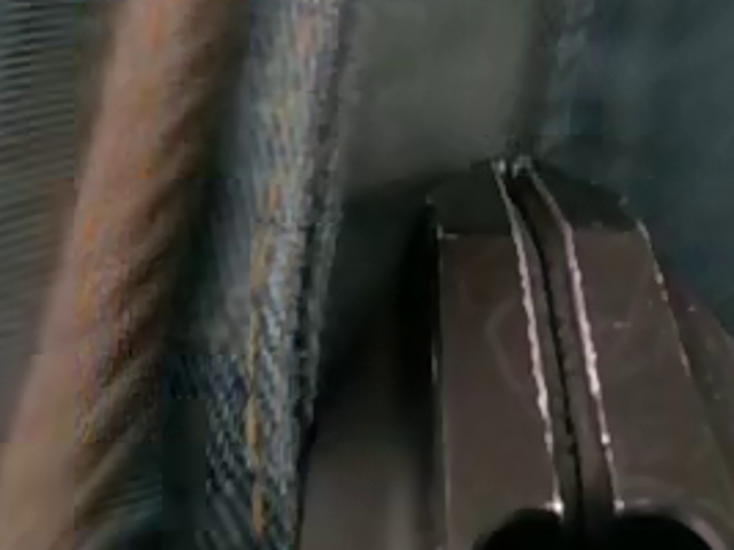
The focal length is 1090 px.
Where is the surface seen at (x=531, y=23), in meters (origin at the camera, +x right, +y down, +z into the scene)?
(0.015, -0.023, 0.097)

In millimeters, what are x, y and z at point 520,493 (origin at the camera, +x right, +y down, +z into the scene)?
(8, 12, 61)

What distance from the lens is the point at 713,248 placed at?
0.292 ft

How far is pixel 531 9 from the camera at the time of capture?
97 mm

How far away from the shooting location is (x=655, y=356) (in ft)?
0.214

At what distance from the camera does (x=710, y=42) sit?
0.094 metres

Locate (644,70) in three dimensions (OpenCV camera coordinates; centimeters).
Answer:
(2.5, -1.9, 9.6)

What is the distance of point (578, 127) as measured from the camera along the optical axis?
0.096 metres

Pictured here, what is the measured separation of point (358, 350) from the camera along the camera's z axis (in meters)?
0.072

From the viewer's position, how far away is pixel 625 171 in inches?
3.74

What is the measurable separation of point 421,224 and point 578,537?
0.026 meters

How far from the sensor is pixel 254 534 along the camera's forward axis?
7.2cm

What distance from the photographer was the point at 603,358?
65 millimetres
